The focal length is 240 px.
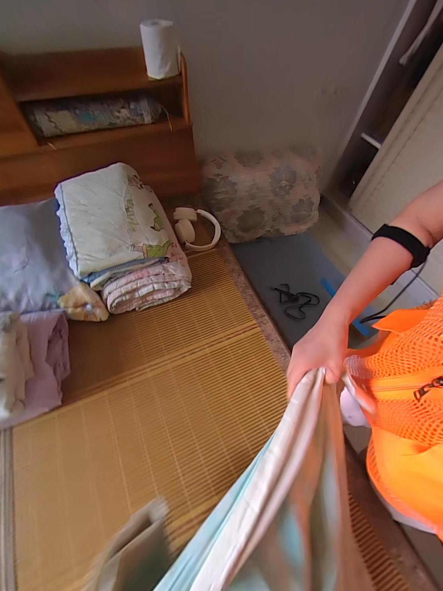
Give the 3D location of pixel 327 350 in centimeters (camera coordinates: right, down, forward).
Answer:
(15.4, 8.0, 34.5)

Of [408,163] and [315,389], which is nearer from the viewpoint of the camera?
[315,389]

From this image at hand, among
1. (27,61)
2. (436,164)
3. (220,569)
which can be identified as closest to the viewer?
(220,569)

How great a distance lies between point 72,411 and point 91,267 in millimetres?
363

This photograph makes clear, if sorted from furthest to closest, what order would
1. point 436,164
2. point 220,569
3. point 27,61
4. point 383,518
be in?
1. point 436,164
2. point 27,61
3. point 383,518
4. point 220,569

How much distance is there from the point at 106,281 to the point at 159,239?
0.197 m

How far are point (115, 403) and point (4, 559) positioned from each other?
0.318 meters

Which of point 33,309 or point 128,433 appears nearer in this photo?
point 128,433

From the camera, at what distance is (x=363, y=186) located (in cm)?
144.9

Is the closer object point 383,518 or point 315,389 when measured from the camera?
point 315,389

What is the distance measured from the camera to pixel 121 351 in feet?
2.219

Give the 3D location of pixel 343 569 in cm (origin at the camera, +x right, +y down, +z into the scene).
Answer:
(25.3, 56.6, 48.9)

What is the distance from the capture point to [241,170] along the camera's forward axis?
108.7cm

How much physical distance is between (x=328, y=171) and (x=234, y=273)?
1175 mm

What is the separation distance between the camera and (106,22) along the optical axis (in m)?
0.715

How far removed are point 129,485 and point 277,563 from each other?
0.350 metres

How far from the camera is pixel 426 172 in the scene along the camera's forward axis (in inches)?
49.13

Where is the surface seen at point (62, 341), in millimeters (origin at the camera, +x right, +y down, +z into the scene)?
(-441, 127, 654)

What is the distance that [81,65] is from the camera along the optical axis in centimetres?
66.6

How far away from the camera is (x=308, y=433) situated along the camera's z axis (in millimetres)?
328

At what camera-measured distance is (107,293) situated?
0.688 m

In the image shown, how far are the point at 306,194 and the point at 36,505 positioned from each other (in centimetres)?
152.6

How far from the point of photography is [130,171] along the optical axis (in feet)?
2.551
